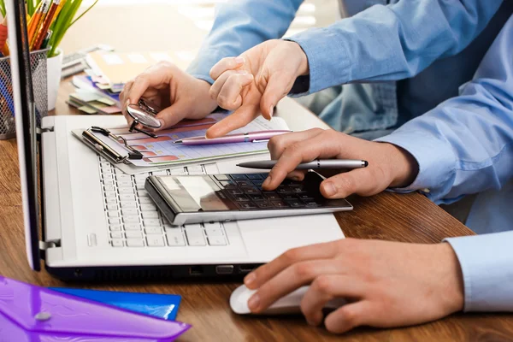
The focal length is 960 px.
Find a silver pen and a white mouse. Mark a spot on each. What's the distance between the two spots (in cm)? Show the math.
Silver pen: at (310, 164), depth ≈ 103.7 cm
White mouse: at (278, 305), depth ≈ 83.4 cm
Gap in the image plane ≈ 13.0 cm
Depth gap = 103.7 − 83.4 = 20.3 cm
Straight-line distance = √(gap in the image plane² + depth gap²) = √(13.0² + 20.3²) = 24.1 cm
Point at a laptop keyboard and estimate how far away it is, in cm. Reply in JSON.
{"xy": [144, 213], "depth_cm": 93.7}
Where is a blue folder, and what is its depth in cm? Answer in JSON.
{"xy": [132, 301], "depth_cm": 84.0}
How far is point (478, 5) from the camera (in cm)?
134.8
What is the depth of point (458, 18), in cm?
134.3
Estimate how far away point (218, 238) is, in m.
0.902
